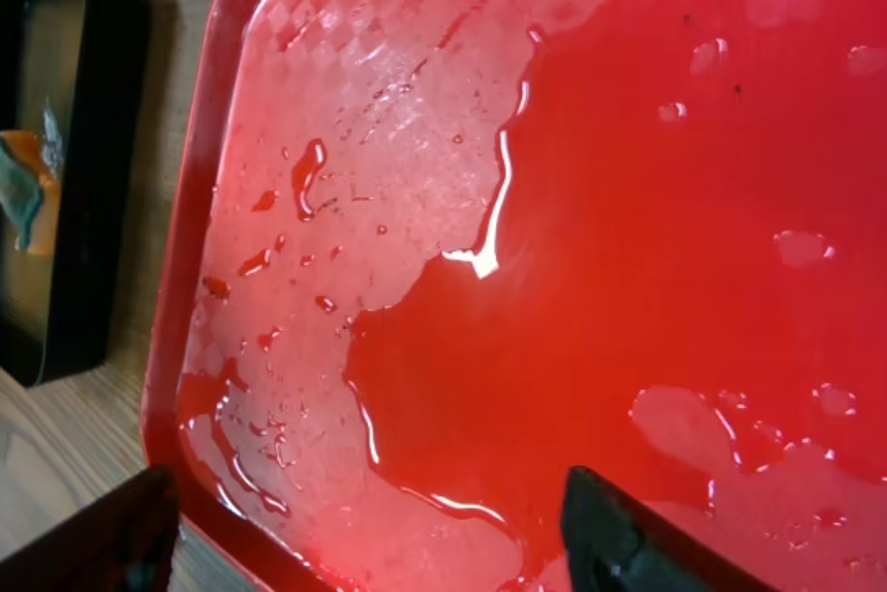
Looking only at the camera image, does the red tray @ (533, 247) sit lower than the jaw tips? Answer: no
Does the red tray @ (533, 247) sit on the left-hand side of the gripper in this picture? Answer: no
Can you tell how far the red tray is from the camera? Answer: roughly 19.0 centimetres
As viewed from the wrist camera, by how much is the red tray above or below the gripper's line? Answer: 0.7 centimetres up
